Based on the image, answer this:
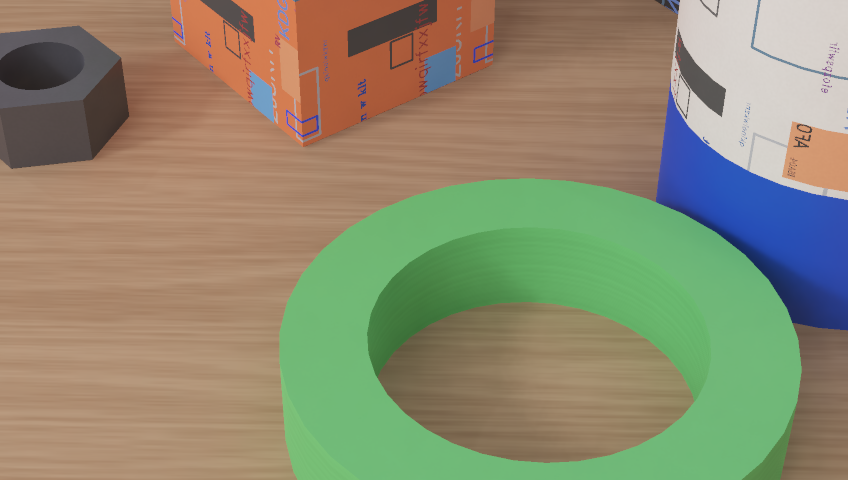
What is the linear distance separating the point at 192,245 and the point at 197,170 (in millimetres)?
32

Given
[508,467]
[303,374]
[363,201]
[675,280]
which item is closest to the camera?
[508,467]

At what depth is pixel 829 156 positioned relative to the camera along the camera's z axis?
1.171 feet

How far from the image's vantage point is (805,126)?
355mm

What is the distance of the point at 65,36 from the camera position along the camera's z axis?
452mm

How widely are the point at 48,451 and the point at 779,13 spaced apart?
7.43 inches

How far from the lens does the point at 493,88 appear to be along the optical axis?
18.45 inches

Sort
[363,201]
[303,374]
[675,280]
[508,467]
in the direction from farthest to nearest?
[363,201]
[675,280]
[303,374]
[508,467]

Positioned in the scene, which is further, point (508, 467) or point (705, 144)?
point (705, 144)

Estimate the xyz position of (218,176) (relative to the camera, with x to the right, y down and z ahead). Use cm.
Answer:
(-5.6, -1.7, 43.5)

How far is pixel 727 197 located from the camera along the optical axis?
38.0cm

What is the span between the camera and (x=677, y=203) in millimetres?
401

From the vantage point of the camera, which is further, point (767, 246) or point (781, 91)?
point (767, 246)

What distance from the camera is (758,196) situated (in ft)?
1.22

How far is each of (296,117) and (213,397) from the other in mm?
101

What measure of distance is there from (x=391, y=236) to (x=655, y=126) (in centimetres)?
11.1

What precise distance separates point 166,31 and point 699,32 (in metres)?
0.19

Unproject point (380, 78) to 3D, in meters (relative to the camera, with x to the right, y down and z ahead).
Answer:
(-0.012, -0.046, 0.449)

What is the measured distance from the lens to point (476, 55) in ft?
1.54

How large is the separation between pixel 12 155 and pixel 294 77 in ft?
0.26

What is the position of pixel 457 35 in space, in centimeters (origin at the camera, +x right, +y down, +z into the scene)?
(1.0, -6.0, 46.0)

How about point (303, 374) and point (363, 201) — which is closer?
point (303, 374)

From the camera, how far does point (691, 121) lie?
0.38 meters
